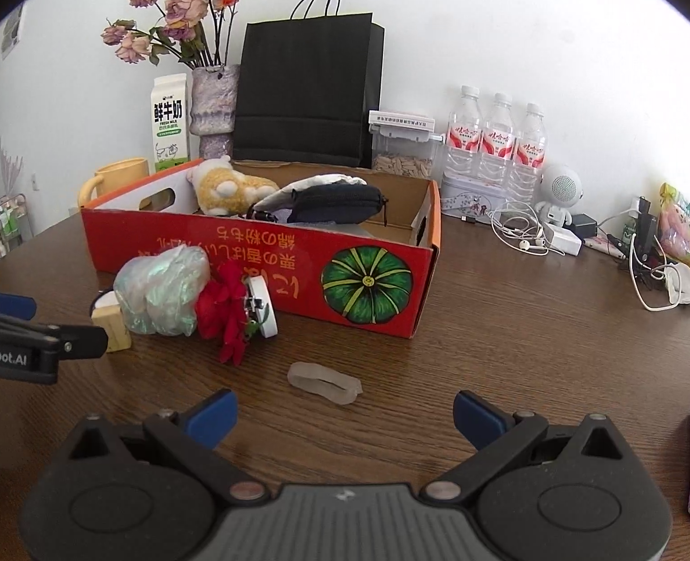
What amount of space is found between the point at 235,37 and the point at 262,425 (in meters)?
0.767

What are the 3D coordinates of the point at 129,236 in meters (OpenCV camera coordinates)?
(-0.185, -0.042, 0.242)

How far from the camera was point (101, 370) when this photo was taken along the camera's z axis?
0.171 metres

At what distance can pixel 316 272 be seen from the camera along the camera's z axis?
217mm

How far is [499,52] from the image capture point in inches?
18.08

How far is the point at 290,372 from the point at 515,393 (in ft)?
0.475

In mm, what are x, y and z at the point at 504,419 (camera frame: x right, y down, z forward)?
(50, 43, 89)

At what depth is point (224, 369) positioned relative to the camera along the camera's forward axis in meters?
0.189

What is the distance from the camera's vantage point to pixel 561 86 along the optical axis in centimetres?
44.5

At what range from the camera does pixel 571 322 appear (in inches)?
10.69

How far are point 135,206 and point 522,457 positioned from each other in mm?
402

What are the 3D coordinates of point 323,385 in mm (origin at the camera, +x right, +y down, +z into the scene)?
(-12, 59, 182)

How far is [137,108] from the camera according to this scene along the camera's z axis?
0.724m

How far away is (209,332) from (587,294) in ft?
1.316

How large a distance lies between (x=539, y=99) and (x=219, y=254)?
60.3cm

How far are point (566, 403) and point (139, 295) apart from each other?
0.289 meters

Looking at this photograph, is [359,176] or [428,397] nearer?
[428,397]

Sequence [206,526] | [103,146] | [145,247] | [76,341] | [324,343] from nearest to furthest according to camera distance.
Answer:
1. [206,526]
2. [76,341]
3. [324,343]
4. [145,247]
5. [103,146]

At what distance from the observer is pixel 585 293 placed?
330mm

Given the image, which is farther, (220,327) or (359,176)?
(359,176)

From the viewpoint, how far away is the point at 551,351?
0.753ft

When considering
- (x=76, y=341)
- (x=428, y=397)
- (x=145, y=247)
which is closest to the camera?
(x=76, y=341)

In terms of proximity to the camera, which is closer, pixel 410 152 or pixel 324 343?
pixel 324 343
